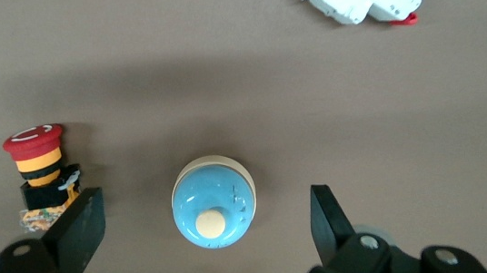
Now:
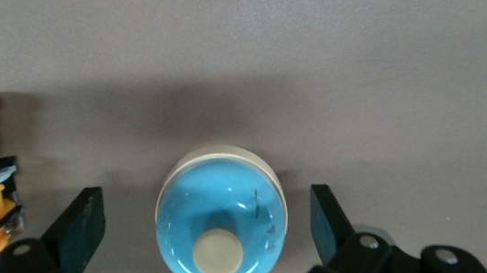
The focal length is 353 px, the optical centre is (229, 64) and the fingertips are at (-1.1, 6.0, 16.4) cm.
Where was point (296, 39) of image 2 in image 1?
[262, 86]
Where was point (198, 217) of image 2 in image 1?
[198, 202]
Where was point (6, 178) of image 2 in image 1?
[76, 179]
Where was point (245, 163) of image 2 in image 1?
[228, 168]
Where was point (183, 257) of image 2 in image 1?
[190, 226]
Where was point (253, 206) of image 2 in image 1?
[232, 195]
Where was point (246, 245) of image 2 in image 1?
[227, 219]
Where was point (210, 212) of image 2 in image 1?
[206, 199]
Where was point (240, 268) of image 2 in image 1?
[224, 232]
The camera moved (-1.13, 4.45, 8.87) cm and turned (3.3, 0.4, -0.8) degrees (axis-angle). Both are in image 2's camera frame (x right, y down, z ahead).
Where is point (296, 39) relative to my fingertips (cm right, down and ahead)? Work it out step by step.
Match in image 1: (262, 86)
Lens distortion: small
Without the rotation = (262, 86) rotated by (-3.3, -0.4, 0.8) degrees = (259, 107)
Shift in y = 107 − 39 = 68 px
Pixels from centre = 107 − 64 = 43 px
Depth = (focal length × move down − pixels from centre × move ahead) / shift = (353 × 4.45 − 43 × 8.87) / 68 = (1570.85 − 381.41) / 68 = 1189.44 / 68 = 17.5 cm
Right of the camera = (x − centre x) × depth / focal length = (296 − 229) × 17.5 / 353 = 3.3 cm
Down from the camera = (y − centre y) × depth / focal length = (39 − 64) × 17.5 / 353 = -1.2 cm
From the fingertips = (right, down, depth) − fingertips = (3.3, -1.2, 17.5) − (-1.1, 6.0, 16.4) = (4.4, -7.2, 1.1) cm
Would closing now pinch that exact spot? no
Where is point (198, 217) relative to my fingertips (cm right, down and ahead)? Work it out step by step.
Match in image 1: (198, 202)
Lens distortion: small
Without the rotation = (198, 202) rotated by (-3.3, -0.4, 0.8) degrees = (193, 226)
Shift in y = 226 − 217 = 9 px, too small to triangulate
Depth ≈ 14.6 cm
Right of the camera = (x − centre x) × depth / focal length = (198 − 229) × 14.6 / 353 = -1.3 cm
Down from the camera = (y − centre y) × depth / focal length = (217 − 64) × 14.6 / 353 = 6.3 cm
From the fingertips = (right, down, depth) − fingertips = (-1.3, 6.3, 14.6) − (-1.1, 6.0, 16.4) = (-0.2, 0.3, -1.8) cm
Would closing now pinch that exact spot? yes
